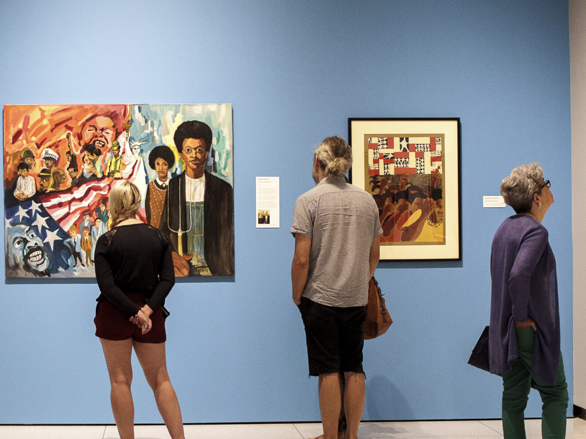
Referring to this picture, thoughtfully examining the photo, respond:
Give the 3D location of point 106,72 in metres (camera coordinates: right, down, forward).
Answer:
(-1.25, -0.99, 5.31)

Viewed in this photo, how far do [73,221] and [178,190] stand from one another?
0.72 meters

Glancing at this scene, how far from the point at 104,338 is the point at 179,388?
3.91 feet

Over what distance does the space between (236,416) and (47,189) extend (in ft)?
6.47

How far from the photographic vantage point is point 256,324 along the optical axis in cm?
541

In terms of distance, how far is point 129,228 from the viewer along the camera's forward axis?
14.0 feet

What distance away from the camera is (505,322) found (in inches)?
156

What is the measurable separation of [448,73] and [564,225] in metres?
1.30

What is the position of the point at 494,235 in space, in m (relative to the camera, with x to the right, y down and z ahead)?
(1.00, 0.08, 4.20)

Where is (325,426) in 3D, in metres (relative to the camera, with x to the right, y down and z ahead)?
(0.17, 1.14, 4.52)

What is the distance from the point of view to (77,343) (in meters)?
5.23

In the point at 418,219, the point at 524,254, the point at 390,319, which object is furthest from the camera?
the point at 418,219

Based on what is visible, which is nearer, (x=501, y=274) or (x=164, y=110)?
(x=501, y=274)

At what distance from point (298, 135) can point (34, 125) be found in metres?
1.78

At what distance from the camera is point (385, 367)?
5531mm

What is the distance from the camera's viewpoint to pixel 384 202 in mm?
5515

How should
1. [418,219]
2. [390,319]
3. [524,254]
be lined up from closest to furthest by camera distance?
[524,254] → [390,319] → [418,219]

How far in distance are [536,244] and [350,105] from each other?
6.65ft

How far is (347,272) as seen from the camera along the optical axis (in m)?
4.40

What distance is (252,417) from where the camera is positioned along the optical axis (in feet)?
17.7

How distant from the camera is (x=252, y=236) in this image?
5.41m

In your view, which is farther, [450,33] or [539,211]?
[450,33]

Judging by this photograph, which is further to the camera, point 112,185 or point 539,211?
point 112,185
